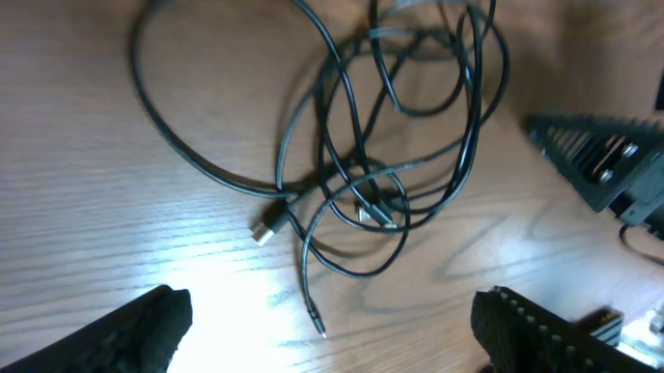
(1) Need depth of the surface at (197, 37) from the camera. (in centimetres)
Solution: Approx. 20.0 centimetres.
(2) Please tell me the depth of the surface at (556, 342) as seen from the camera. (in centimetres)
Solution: Approx. 7.0 centimetres.
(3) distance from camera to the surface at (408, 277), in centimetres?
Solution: Approx. 31.8 centimetres.
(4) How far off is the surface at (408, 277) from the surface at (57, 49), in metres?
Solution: Approx. 0.302 metres.
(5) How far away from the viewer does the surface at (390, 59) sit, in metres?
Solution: Approx. 0.262 metres.
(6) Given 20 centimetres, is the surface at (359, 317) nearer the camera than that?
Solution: No.
